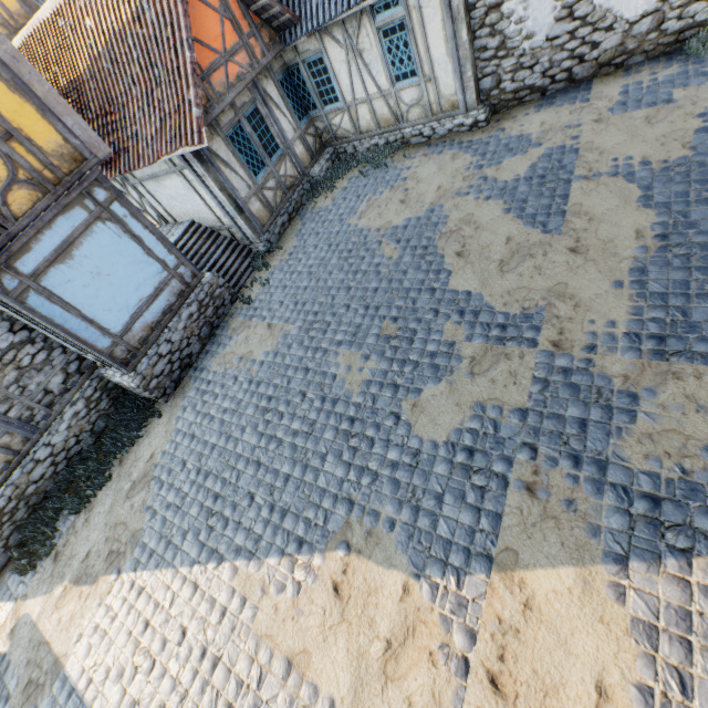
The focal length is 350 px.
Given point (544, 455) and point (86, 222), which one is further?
point (86, 222)

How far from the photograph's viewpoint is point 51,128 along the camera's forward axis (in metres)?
6.39

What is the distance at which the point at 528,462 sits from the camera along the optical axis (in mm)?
4605

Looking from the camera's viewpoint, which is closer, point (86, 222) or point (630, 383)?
point (630, 383)

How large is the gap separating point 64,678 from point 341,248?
31.4 feet

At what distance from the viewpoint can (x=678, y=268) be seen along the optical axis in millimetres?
5223

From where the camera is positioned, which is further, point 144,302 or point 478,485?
point 144,302

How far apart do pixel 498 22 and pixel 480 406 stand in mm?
8951

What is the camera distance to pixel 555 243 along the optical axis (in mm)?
6383

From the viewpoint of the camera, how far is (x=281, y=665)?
14.7 feet

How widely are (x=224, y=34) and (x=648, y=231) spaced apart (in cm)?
963

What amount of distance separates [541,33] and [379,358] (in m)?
8.57

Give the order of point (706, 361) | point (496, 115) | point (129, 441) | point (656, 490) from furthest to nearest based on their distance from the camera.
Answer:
point (496, 115) > point (129, 441) > point (706, 361) > point (656, 490)

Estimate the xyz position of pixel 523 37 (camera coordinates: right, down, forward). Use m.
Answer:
(3.96, -7.39, 8.26)

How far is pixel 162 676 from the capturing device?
4.99 meters

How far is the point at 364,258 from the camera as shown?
8445 mm

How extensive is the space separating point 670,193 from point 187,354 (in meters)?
10.2

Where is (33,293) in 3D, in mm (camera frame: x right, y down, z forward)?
(-5789, -1090, 6398)

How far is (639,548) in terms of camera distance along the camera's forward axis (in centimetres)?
373

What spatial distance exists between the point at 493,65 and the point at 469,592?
36.6 ft

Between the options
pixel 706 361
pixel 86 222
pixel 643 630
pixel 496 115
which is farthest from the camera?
pixel 496 115

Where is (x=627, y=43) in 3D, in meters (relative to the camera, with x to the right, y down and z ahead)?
(6.28, -7.12, 8.12)

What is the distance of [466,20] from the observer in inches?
317
